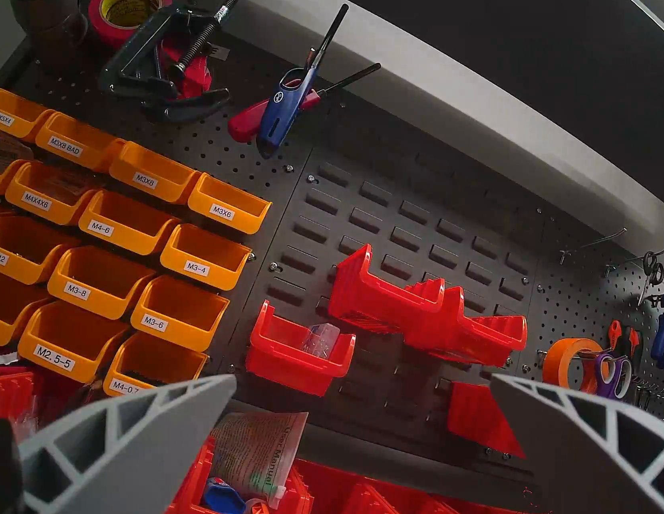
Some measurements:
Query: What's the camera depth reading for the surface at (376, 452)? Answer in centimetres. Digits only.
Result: 53.8
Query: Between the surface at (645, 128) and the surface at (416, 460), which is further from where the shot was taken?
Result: surface at (645, 128)
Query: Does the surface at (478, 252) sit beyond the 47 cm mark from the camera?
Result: yes
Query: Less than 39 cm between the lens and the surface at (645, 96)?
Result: no
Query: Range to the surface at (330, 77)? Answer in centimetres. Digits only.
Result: 79.4
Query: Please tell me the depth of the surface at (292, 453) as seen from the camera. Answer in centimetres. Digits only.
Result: 38.2
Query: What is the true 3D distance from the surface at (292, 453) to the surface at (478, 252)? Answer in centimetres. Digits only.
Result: 45.4
